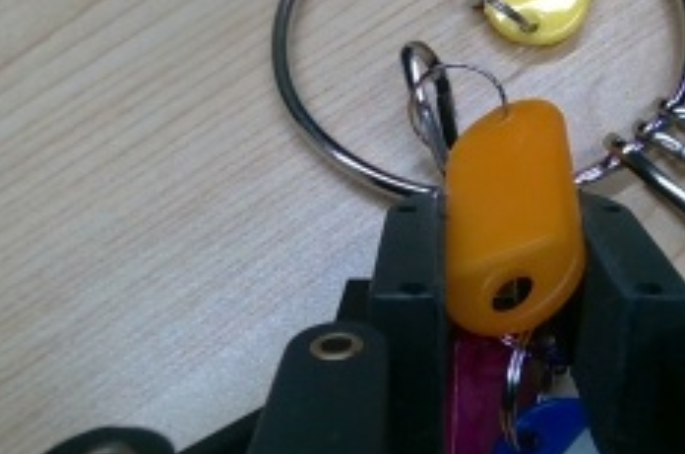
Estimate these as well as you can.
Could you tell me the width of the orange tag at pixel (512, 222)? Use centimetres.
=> about 1.8 cm
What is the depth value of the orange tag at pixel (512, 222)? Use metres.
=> about 0.084 m
